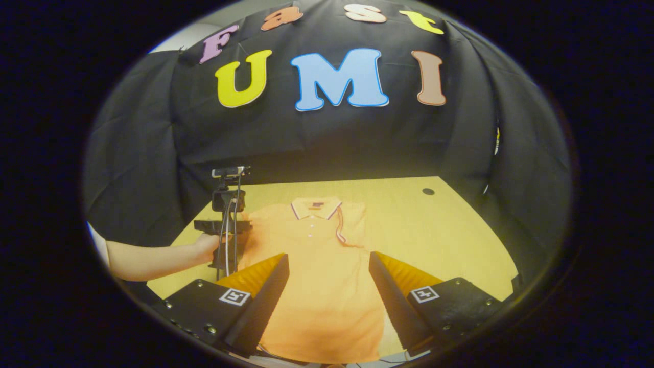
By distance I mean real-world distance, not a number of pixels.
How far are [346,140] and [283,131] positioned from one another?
0.25 metres

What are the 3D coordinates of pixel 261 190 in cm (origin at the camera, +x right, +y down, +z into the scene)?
(-29.0, 1.3, 67.8)

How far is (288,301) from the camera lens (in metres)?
0.25

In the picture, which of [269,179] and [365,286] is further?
[269,179]

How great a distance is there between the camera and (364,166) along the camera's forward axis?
681 mm

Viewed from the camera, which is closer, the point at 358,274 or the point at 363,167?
the point at 358,274

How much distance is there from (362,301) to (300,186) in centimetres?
54.8

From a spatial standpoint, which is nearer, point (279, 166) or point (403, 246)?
point (403, 246)

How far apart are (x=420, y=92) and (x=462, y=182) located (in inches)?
19.96

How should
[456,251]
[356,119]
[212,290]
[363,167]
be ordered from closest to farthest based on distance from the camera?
[212,290] → [456,251] → [356,119] → [363,167]

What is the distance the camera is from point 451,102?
453 mm

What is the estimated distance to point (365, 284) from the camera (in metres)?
0.28

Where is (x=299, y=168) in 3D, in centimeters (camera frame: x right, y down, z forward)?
(-12.3, -9.5, 69.9)

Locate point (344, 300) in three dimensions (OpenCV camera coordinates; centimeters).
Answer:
(3.4, 24.7, 24.7)

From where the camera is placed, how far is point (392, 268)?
0.364 ft

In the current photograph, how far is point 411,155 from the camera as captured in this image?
0.63 meters

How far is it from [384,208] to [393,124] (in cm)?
36.6

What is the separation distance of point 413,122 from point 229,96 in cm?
78.9

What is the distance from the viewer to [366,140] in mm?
610

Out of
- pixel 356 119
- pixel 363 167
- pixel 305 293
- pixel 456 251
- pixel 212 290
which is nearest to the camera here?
pixel 212 290

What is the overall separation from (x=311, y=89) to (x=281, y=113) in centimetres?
16.0

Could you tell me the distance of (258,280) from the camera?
3.64 inches

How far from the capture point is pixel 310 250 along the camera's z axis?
376 mm
